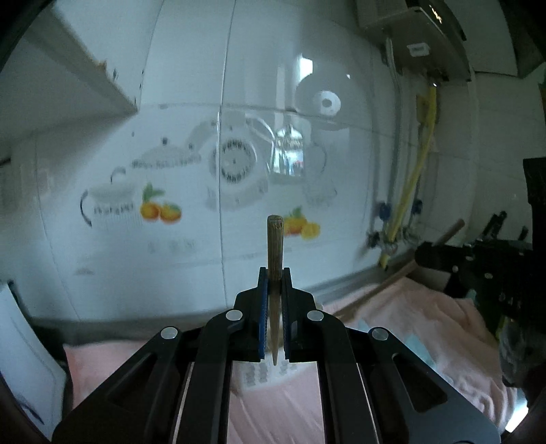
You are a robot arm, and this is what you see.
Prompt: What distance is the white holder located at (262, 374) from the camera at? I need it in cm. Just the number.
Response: 27.6

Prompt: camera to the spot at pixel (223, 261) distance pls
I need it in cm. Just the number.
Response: 35.2

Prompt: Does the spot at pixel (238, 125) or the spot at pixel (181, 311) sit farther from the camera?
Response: spot at pixel (181, 311)

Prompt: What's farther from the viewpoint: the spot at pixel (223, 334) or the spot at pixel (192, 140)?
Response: spot at pixel (192, 140)

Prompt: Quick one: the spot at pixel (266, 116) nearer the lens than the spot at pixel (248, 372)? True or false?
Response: False

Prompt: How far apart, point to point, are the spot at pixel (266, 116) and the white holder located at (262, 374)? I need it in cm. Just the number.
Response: 41.8

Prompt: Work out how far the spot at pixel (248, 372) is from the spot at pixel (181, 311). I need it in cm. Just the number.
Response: 17.3

